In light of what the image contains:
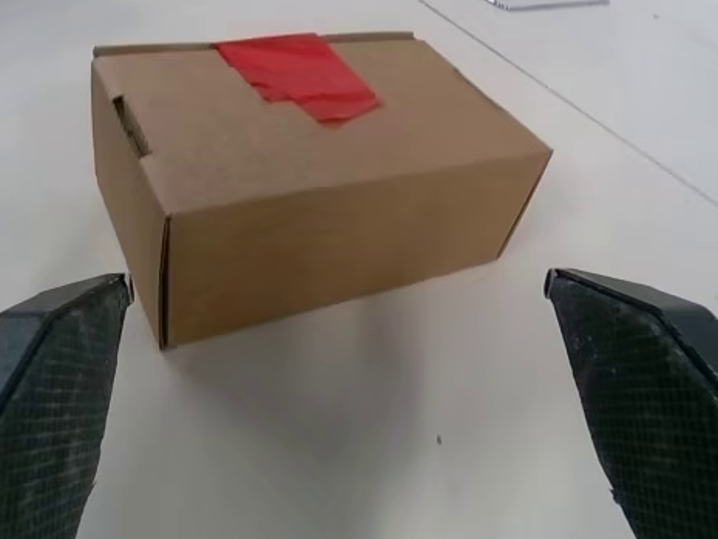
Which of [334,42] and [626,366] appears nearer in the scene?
[626,366]

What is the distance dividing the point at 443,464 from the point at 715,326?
0.121m

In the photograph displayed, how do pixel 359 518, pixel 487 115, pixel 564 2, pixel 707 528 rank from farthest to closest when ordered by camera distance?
pixel 564 2 → pixel 487 115 → pixel 359 518 → pixel 707 528

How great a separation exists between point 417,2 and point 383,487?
1.358ft

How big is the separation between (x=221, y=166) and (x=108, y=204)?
0.077 m

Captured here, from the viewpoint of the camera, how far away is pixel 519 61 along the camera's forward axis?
17.33 inches

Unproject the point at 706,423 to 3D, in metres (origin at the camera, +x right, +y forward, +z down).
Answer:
(0.037, 0.067, 0.017)

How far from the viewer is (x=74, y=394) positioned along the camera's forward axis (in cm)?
7.5

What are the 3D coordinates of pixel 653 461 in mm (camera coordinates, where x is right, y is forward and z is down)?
(36, 76, 23)

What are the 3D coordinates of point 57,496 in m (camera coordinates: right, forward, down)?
(-0.035, 0.069, 0.027)

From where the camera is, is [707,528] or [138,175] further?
[138,175]

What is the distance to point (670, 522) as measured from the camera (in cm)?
7.3

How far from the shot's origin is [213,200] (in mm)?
161

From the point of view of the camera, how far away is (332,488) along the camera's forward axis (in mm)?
170

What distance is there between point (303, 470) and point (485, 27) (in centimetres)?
40.7

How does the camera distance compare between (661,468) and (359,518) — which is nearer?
(661,468)

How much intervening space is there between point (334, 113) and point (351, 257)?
50 mm

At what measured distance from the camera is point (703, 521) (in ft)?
0.224

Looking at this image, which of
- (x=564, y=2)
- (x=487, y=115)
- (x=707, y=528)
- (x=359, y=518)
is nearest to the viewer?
(x=707, y=528)

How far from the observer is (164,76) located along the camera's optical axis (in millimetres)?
207

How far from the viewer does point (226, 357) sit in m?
0.194

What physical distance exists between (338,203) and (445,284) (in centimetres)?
7.8

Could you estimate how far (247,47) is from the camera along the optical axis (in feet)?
0.776
